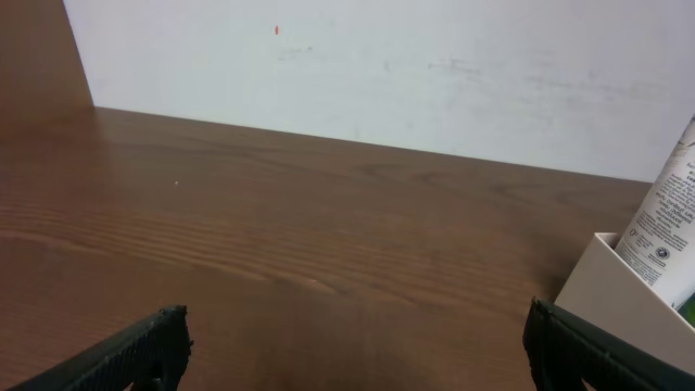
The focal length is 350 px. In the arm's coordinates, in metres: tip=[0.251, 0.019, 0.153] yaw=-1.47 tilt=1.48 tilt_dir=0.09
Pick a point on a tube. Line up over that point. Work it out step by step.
Tube: pixel (671, 222)
Where the gripper would land: below the picture
Gap right in the picture ~ 0.216 m
Gap up in the picture ~ 0.122 m
Picture right, in the arm's axes = (cos(yaw), sin(yaw)) = (cos(-1.47), sin(-1.47)) = (0.101, -0.995)
Picture up, in the arm's axes = (-sin(yaw), cos(yaw)) = (0.995, 0.101)
Move = gap right * picture right + gap up * picture up = 0.216 * (0.101, -0.995) + 0.122 * (0.995, 0.101) = (0.143, -0.203) m
Goal = tip + move = (0.251, 0.019) + (0.143, -0.203) = (0.394, -0.184) m
Distance to move = sqrt(0.143**2 + (-0.203)**2) = 0.248 m
Lined up to begin with (within 0.02 m)? 0.248 >= 0.02, so no
